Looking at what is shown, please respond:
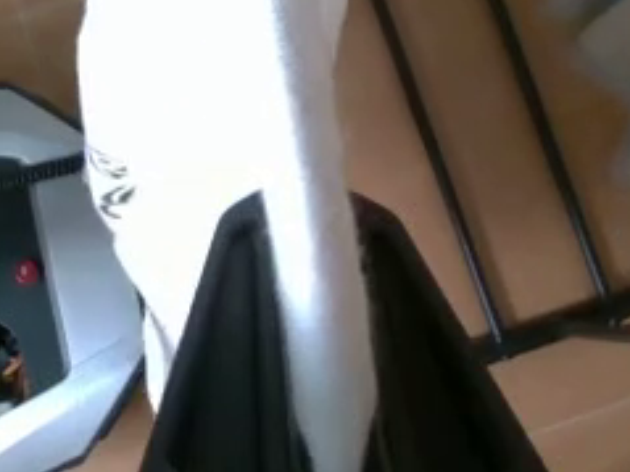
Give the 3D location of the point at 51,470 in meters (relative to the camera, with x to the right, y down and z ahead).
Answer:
(-0.306, 0.272, 0.953)

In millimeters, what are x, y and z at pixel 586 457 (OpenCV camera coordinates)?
(398, 328, 1279)

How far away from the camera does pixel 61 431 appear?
0.945 meters

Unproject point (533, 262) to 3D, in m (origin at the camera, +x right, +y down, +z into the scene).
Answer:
(0.322, 0.040, 1.291)

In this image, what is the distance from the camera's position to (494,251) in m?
1.288

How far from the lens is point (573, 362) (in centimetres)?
128.9

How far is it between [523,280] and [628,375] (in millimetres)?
211

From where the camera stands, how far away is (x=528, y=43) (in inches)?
51.72

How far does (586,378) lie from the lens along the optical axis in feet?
4.230

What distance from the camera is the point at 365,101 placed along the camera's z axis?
4.235 feet

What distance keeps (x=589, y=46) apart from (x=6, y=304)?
3.037 feet

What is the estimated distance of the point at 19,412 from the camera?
0.938 metres

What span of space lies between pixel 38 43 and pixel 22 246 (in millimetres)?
409

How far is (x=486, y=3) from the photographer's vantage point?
131.4 cm

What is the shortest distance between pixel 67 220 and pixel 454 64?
0.644 meters

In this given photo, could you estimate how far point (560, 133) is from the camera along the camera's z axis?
4.287ft
